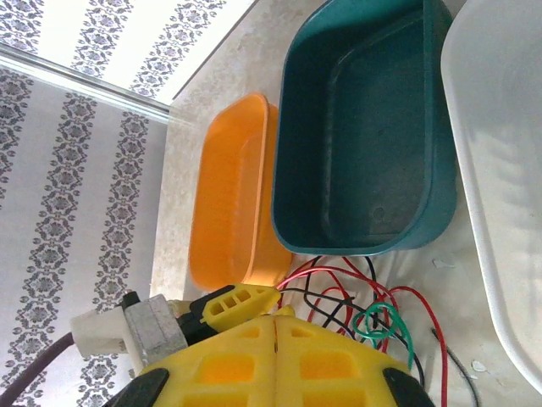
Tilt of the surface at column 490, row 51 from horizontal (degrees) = 83
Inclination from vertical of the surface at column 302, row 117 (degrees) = 3
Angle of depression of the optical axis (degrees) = 36
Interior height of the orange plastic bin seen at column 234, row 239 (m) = 0.063
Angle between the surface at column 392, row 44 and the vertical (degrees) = 90
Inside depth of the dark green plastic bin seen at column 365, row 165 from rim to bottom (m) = 0.062
